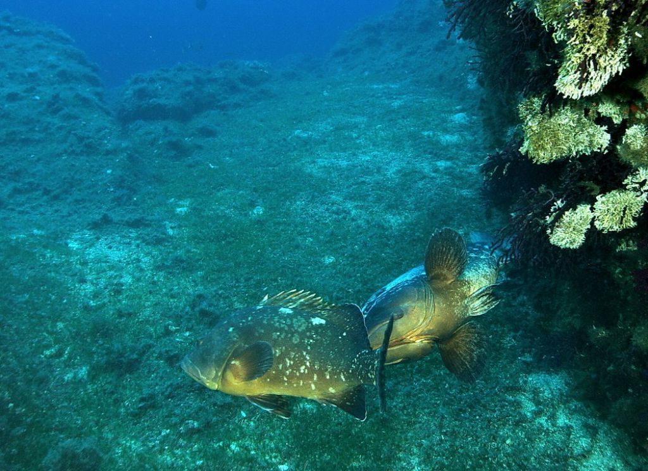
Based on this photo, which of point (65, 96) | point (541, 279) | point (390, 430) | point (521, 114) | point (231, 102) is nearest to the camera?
point (521, 114)

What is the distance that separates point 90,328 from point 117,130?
8.99m

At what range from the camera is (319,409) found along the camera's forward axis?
11.6 feet

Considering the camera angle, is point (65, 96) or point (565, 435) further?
point (65, 96)

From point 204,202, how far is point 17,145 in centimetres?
680

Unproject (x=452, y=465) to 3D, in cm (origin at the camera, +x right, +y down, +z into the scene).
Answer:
(107, 192, 297)

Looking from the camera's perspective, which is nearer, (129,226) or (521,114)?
(521,114)

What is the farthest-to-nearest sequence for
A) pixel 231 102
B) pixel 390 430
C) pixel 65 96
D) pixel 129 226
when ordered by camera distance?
1. pixel 231 102
2. pixel 65 96
3. pixel 129 226
4. pixel 390 430

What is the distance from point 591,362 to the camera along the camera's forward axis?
3342mm

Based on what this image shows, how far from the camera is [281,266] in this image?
17.7 feet

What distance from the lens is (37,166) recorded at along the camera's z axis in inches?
358

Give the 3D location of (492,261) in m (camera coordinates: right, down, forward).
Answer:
(1.90, 0.29, 4.00)

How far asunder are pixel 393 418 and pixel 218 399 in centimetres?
179

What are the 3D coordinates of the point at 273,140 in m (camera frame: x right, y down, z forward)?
(-1.49, -2.77, 10.41)

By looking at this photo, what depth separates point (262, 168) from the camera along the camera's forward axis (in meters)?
8.74

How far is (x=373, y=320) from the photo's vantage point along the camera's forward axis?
3.22 meters

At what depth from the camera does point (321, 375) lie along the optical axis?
2.97 m

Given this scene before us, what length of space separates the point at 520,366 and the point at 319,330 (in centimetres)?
215

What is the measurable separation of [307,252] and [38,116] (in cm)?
1123

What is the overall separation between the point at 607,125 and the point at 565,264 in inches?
52.2

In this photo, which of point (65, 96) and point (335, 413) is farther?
point (65, 96)

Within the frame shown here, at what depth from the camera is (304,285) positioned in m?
4.98

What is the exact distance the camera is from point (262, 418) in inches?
138
